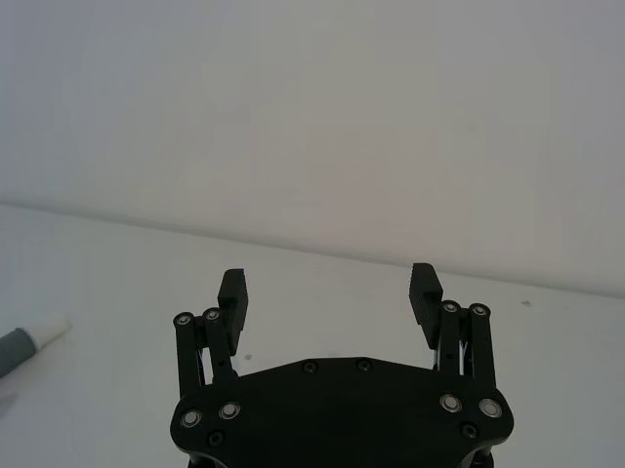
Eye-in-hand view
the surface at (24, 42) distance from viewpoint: 45.2 cm
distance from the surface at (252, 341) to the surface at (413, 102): 28.0 cm
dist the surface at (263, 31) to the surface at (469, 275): 35.2 cm
